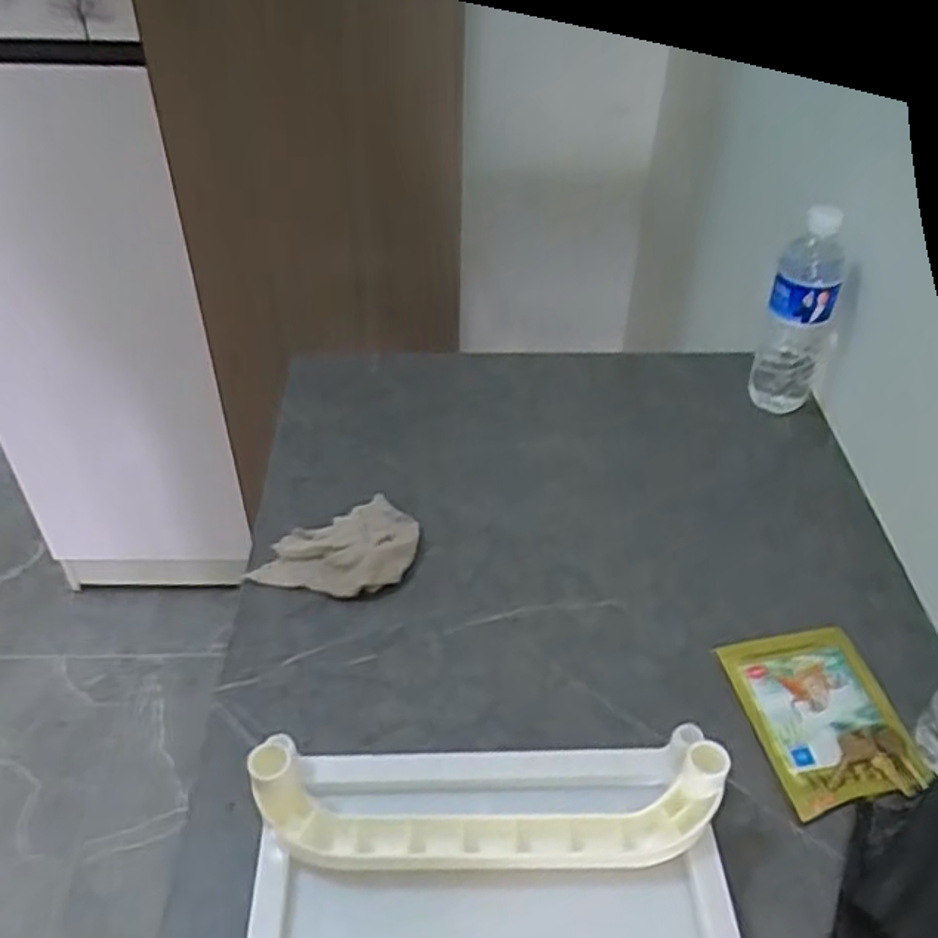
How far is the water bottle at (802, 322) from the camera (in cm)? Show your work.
Endpoints: (827, 205), (775, 415)
Actual size ≈ 23.0 cm
Size in the image = √((827 - 775)² + (415 - 205)²) = 216 px
Focal length ≈ 850 px
Depth = focal length · actual size / size in the image = 850 · 23.0 / 216 = 90.5 cm
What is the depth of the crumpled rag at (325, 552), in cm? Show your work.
Endpoints: (253, 582), (411, 516)
Actual size ≈ 15.9 cm
Size in the image = √((411 - 253)² + (582 - 516)²) = 171 px
Depth = focal length · actual size / size in the image = 850 · 15.9 / 171 = 79.0 cm
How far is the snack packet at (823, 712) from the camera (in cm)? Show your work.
Endpoints: (714, 650), (928, 783)
Actual size ≈ 19.8 cm
Size in the image = √((928 - 714)² + (783 - 650)²) = 252 px
Depth = focal length · actual size / size in the image = 850 · 19.8 / 252 = 66.8 cm
